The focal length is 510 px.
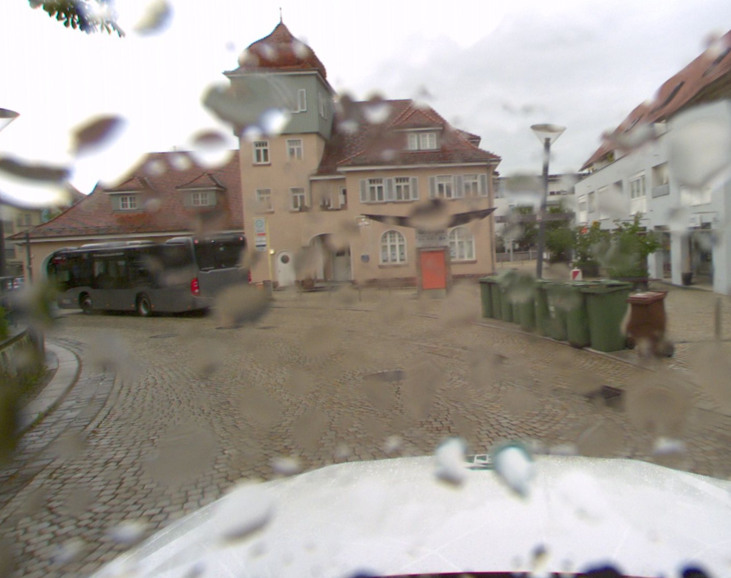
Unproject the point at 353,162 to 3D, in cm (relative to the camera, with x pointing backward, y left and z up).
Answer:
(-3029, 50, 721)

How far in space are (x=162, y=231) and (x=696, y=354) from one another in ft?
114

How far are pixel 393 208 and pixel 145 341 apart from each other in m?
17.9

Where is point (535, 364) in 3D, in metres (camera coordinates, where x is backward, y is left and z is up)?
(-7.75, -2.68, -1.17)

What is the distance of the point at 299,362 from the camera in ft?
32.5

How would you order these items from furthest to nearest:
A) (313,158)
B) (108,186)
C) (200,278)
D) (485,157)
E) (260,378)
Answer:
(108,186) → (313,158) → (485,157) → (200,278) → (260,378)

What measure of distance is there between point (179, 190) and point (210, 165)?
12.6 ft

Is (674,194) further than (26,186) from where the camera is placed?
No

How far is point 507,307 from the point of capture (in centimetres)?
1200

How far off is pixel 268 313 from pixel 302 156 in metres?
15.9

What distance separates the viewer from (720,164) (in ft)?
56.4

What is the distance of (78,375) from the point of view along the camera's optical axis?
32.9 feet

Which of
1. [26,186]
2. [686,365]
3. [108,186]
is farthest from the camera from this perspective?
[26,186]

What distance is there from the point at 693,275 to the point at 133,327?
85.6 feet

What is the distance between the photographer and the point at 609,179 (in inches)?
1320

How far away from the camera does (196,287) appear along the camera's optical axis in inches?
812

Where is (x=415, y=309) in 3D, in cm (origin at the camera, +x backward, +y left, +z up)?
(-1675, -172, -65)

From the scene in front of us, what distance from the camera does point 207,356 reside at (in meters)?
11.1

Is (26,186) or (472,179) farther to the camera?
(26,186)

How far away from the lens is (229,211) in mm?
37613

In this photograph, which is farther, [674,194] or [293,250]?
[293,250]

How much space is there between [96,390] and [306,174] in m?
26.9

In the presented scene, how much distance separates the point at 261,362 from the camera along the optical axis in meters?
10.0
